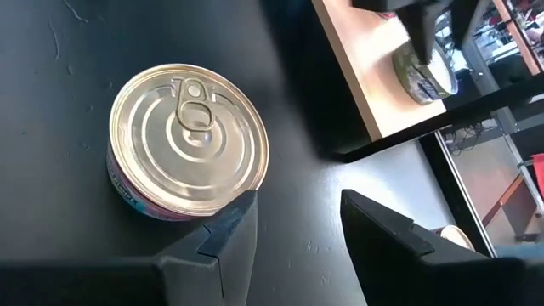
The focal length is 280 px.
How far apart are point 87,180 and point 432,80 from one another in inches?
12.67

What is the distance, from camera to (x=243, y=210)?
0.08m

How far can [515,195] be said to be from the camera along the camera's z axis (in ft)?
11.59

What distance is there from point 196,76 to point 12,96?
3.59 inches

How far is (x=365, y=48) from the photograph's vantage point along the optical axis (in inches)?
11.74

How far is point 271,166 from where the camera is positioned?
0.22 metres

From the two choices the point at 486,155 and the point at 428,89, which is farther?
the point at 486,155

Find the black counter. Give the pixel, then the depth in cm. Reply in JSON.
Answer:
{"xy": [51, 127], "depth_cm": 14.4}

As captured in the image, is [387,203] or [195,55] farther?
[387,203]

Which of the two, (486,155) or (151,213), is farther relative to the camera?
(486,155)

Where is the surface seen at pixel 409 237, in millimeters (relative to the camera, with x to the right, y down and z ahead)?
(32, 20, 67)

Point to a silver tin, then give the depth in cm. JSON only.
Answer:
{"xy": [188, 140], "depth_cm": 13.9}

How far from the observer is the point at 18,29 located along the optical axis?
0.492ft

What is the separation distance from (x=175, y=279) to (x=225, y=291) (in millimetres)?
28

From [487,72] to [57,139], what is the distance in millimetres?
3119

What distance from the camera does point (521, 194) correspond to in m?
3.68

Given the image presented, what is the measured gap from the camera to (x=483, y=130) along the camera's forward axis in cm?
254.2

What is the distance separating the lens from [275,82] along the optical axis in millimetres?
261

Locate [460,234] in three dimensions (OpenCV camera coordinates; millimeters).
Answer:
(186, 81, 282)
